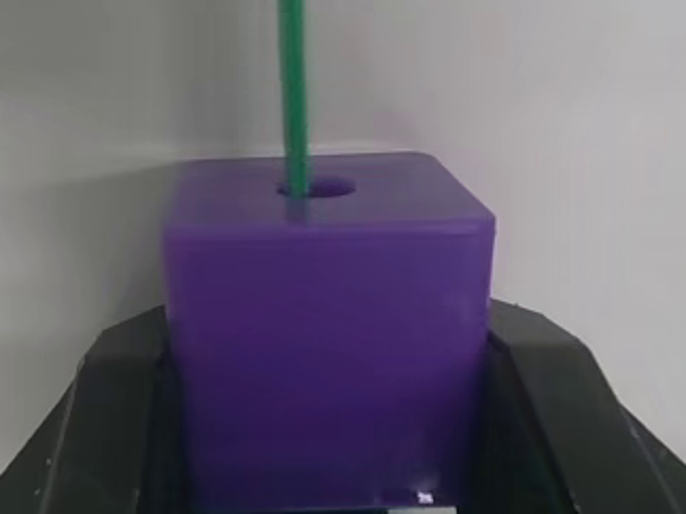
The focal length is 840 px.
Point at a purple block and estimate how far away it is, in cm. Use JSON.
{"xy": [330, 315], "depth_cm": 7.5}
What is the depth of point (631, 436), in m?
0.066
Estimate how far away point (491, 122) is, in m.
0.098
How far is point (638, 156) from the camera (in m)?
0.100
